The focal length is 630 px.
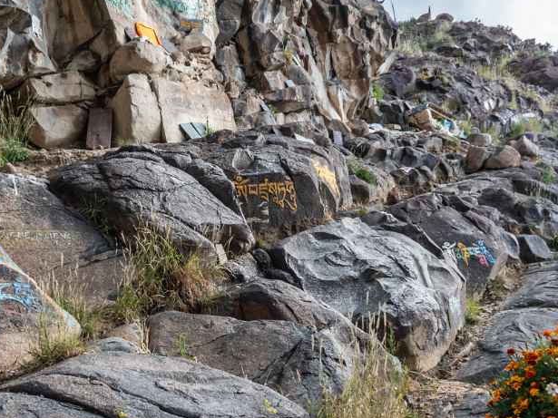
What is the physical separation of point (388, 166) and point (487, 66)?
1581 cm

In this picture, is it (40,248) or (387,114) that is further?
(387,114)

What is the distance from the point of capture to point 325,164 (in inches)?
299

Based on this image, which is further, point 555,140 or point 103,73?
point 555,140

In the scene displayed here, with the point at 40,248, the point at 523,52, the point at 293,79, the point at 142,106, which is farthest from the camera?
the point at 523,52

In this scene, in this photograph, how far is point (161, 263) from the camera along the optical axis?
4.94 metres

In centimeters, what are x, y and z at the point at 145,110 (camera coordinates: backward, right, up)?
(-817, -175, 130)

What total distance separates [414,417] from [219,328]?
1449 mm

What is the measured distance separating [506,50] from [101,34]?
23.0 metres

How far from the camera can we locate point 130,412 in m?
2.89

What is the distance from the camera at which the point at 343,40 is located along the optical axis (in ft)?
46.2

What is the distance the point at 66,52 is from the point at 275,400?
6.56 meters

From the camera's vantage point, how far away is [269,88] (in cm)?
1157

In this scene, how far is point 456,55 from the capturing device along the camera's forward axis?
24.5 m

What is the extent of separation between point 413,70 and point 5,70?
46.9 feet

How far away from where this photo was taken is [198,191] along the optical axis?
5.87 metres

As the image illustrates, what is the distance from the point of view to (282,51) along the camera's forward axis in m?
11.9

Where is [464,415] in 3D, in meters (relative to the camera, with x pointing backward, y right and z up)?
(-4.41, 1.25, -1.40)

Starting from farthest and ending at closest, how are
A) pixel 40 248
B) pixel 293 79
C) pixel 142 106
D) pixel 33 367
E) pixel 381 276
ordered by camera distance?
pixel 293 79 > pixel 142 106 > pixel 381 276 > pixel 40 248 > pixel 33 367

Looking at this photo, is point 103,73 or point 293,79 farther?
point 293,79

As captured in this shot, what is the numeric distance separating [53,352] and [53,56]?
19.0 feet

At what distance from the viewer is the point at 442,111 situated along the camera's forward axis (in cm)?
1752

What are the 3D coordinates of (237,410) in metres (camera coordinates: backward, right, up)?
(-3.11, -0.21, -0.99)
